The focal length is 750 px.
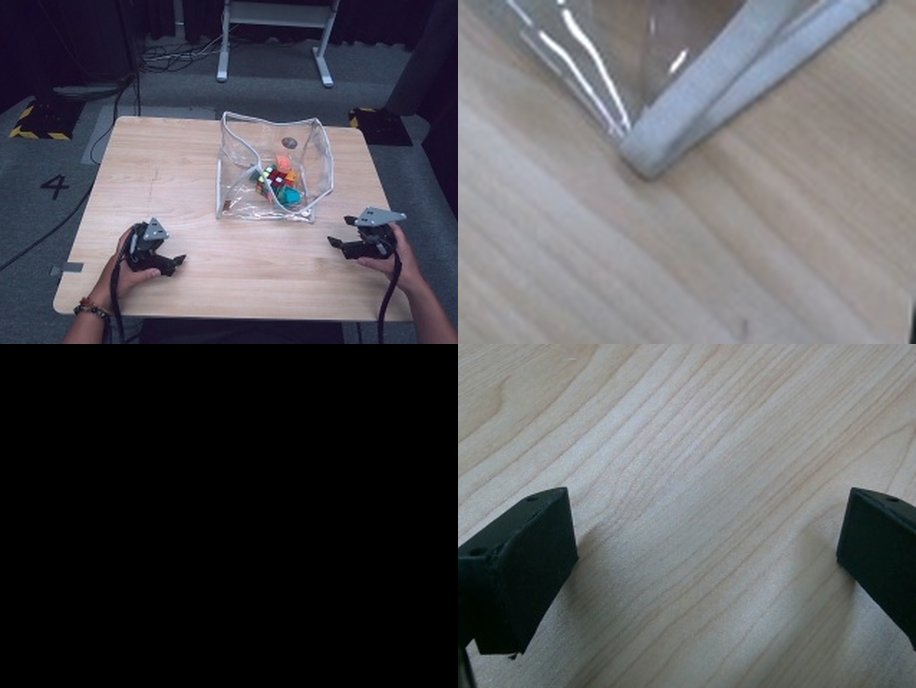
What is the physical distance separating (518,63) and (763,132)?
0.063 meters

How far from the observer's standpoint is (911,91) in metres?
0.211

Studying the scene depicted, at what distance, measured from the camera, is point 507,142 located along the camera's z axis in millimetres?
173

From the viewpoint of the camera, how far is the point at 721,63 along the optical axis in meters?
0.167

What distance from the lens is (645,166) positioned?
17.2 cm

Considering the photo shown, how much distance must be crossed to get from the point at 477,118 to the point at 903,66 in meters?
0.117

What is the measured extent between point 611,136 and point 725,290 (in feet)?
0.153

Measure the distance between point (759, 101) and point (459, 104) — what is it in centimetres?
7.5

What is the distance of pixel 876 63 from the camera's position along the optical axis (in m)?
0.214

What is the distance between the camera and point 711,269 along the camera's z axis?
166mm

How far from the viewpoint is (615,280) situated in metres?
0.160

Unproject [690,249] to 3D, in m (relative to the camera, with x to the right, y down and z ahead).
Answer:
(0.000, 0.017, 0.168)

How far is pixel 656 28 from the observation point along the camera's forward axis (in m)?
0.204

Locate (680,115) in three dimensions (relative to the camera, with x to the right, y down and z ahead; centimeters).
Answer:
(-0.2, -1.2, 16.9)

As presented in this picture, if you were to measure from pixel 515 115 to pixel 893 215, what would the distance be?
94 millimetres

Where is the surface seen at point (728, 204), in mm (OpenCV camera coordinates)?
(9, 8, 177)

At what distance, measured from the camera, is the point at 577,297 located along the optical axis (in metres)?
0.156

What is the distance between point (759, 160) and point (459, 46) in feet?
0.261
